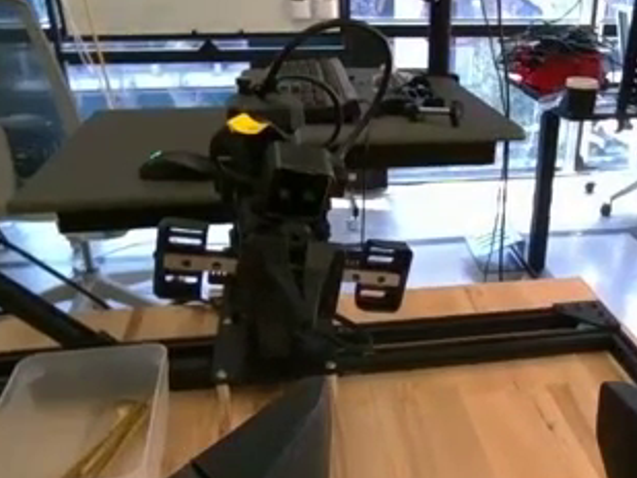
<question>When you look at this photo, can you tell me which of the two, the spot at (56, 73) or the spot at (555, 355), is positioned farther away from the camera that took it?</question>
<answer>spot at (56, 73)</answer>
<question>When you look at this photo, can you tell me which of the two, the spot at (132, 52) or the spot at (582, 386), is positioned farther away from the camera that took it?</question>
<answer>spot at (132, 52)</answer>
<question>When you look at this photo, can you tell me which of the two, the spot at (520, 15) or the spot at (310, 244), is positioned farther away from the camera that took it?</question>
<answer>spot at (520, 15)</answer>
<question>I want to know how far the spot at (233, 376) is from the camera. Answer in centimetres. Digits only.</question>
<answer>66.9</answer>
<question>If I drew a straight line from the spot at (132, 52) to the spot at (310, 244), how long would it be in centimetres? Digits only.</question>
<answer>295.1</answer>
<question>Q: distance between the spot at (56, 73) and the spot at (555, 355) in centimetres? Digits only.</question>
<answer>182.5</answer>
